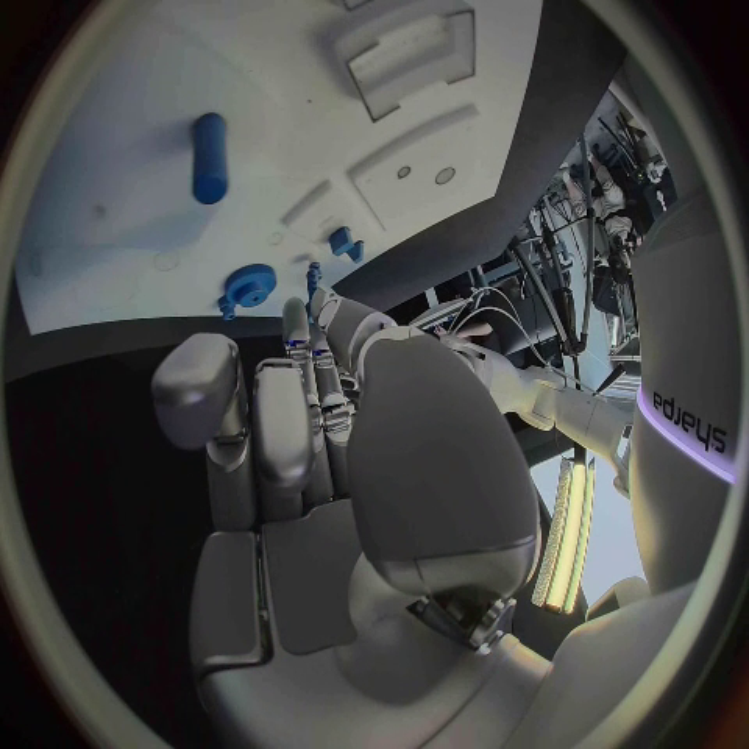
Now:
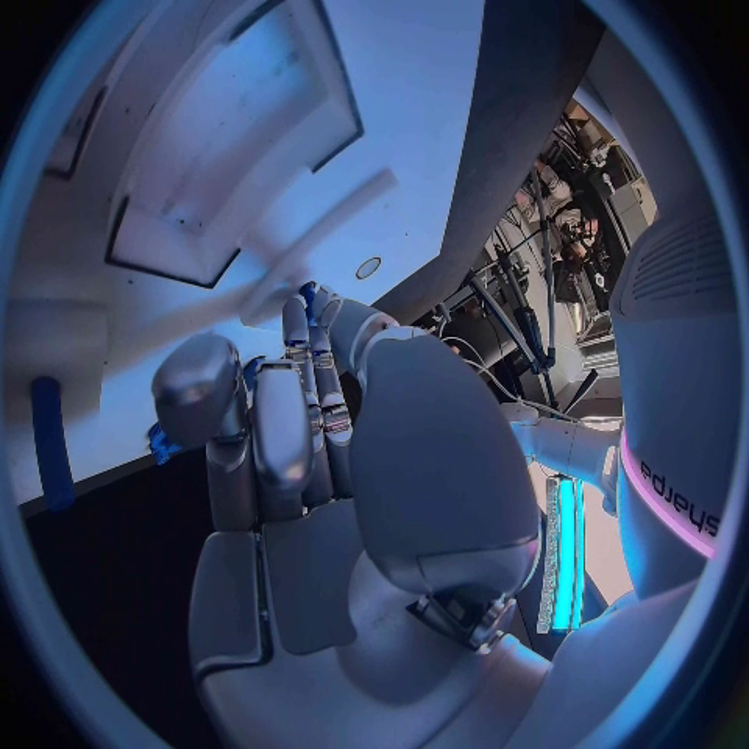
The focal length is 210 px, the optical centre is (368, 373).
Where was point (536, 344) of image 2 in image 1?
[569, 325]
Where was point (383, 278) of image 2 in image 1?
[451, 195]
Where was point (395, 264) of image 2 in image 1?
[463, 186]
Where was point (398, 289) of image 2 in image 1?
[456, 220]
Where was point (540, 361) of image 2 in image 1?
[572, 343]
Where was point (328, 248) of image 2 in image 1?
[426, 145]
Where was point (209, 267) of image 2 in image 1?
[381, 104]
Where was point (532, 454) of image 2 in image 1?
[555, 418]
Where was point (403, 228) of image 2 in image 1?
[474, 155]
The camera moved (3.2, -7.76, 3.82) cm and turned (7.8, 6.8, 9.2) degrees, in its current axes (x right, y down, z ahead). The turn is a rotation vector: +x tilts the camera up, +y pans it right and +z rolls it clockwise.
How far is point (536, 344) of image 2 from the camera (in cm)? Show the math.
Match in image 1: (569, 325)
Lens distortion: too large to triangulate
Estimated depth ≈ 57.5 cm
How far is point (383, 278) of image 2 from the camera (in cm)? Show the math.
Match in image 1: (451, 195)
Lens distortion: too large to triangulate
Estimated depth ≈ 21.3 cm
